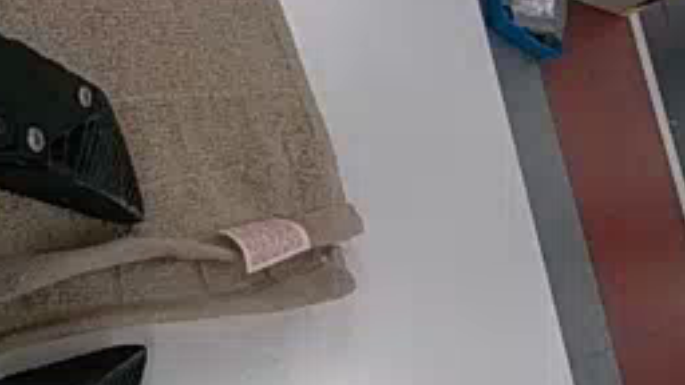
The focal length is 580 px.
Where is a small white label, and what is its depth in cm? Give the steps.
Location: (271, 239)
Endpoints: (260, 222), (277, 264)
Size in pixels = sqrt((277 - 260)^2 + (264 - 222)^2) = 45 px
Actual size: about 1.9 cm
Depth = focal length * actual size / size in pixels = 580 * 1.9 / 45 = 24.5 cm
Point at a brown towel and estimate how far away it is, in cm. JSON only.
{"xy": [244, 164], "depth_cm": 24.3}
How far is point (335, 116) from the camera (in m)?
0.29
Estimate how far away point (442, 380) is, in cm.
29.4
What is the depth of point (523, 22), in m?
1.83
